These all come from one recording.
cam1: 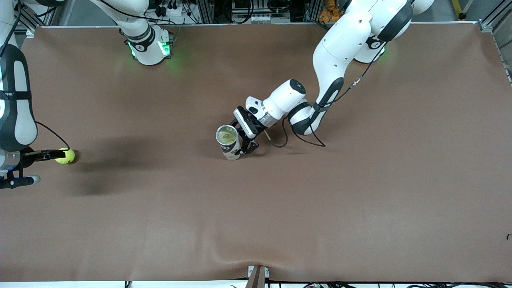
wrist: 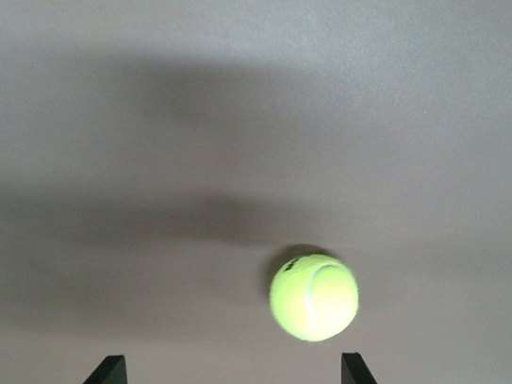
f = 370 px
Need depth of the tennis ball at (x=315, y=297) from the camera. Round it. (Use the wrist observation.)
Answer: From the lens, the tennis ball at (x=315, y=297) is about 25cm away.
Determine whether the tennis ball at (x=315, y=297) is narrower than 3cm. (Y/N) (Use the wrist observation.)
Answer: N
